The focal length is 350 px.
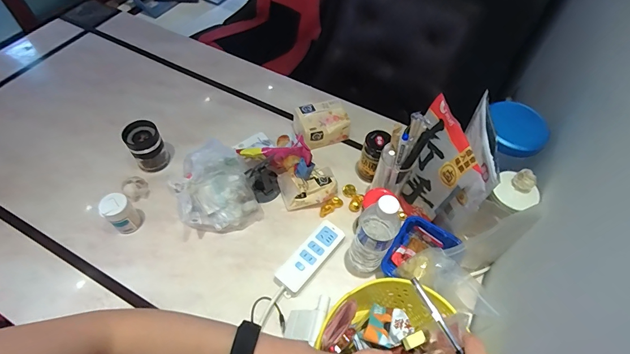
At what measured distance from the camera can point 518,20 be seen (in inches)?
61.81

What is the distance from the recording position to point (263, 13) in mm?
1933

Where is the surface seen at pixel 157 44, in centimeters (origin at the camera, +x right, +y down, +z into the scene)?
(-48.3, -40.7, 107.4)

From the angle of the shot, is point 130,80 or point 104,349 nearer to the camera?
point 104,349

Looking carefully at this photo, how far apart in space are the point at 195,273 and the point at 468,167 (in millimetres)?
558

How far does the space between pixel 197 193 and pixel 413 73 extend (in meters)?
0.82

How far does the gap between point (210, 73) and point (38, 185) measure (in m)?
0.52

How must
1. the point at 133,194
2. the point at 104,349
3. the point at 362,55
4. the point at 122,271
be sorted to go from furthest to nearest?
the point at 362,55 → the point at 133,194 → the point at 122,271 → the point at 104,349

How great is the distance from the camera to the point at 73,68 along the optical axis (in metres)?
0.97

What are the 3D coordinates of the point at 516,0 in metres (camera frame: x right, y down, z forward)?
(0.879, -0.770, 1.526)

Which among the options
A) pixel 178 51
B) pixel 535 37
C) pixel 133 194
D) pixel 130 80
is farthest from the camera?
pixel 535 37

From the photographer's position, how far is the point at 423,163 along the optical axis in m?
0.70

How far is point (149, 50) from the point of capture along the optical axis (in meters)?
1.06

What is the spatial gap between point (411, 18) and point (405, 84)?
20.7cm

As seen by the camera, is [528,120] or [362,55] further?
[362,55]

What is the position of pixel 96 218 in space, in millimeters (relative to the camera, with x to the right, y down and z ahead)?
(-463, 88, 742)

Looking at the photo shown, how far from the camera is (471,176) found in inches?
23.34

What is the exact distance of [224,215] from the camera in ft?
2.39

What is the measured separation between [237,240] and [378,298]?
0.32 m

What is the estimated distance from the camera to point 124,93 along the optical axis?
3.135 feet

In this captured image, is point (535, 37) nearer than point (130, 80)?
No

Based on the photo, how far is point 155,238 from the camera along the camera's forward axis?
727mm

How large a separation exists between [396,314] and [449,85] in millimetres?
1570
